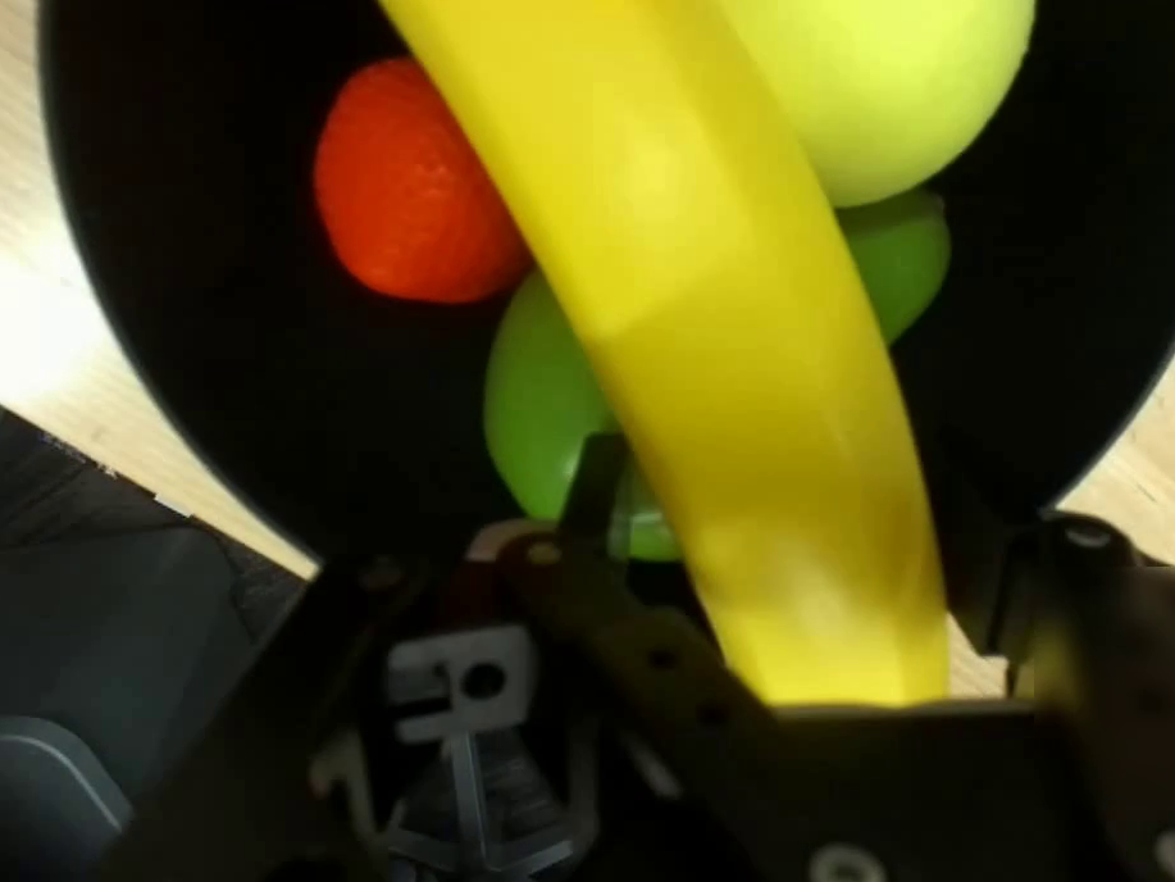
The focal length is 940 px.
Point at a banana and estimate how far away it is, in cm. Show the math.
Pixel: (724, 301)
Opposite edges: (602, 380), (847, 250)
Size in pixels = √((847 - 602)² + (380 - 250)²) = 277 px
True size ≈ 3.9 cm
Depth = focal length × true size / size in pixels = 940 × 3.9 / 277 = 13.2 cm
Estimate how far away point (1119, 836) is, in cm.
7.2
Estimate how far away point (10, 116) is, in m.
0.23
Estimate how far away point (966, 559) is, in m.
0.14
